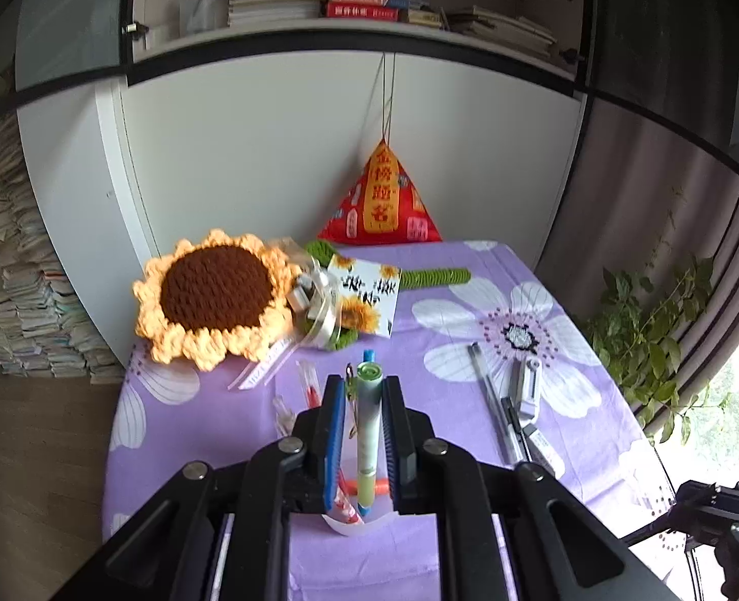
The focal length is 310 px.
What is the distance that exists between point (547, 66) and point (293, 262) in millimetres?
753

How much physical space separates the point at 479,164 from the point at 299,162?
402 millimetres

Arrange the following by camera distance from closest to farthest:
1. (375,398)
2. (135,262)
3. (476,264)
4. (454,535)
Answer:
1. (454,535)
2. (375,398)
3. (476,264)
4. (135,262)

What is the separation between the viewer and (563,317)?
1.288 feet

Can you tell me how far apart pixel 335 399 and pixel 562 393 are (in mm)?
315

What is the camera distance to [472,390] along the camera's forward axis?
304 mm

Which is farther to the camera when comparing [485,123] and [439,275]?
[485,123]

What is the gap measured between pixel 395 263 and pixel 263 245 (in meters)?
0.189

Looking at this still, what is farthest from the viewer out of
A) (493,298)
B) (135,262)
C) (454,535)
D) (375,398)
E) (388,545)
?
(135,262)

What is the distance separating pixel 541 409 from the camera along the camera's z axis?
28.5 centimetres

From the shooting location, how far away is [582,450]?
24.3 cm

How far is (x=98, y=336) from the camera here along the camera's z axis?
67.6cm

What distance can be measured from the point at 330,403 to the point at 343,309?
244mm

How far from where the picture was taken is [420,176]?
0.639 metres

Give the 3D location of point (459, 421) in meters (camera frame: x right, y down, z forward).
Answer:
(0.087, 0.116, 0.277)

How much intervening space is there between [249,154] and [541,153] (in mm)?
687

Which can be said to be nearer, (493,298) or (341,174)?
(493,298)

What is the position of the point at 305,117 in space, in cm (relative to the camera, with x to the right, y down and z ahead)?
(-11.8, -33.9, 50.0)

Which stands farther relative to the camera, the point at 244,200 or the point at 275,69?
the point at 244,200

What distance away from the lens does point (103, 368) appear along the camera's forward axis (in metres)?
0.756

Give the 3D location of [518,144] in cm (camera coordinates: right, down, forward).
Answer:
(35.8, -37.8, 62.4)

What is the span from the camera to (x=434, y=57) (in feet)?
1.552

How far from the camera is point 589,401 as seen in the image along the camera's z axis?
0.287 meters
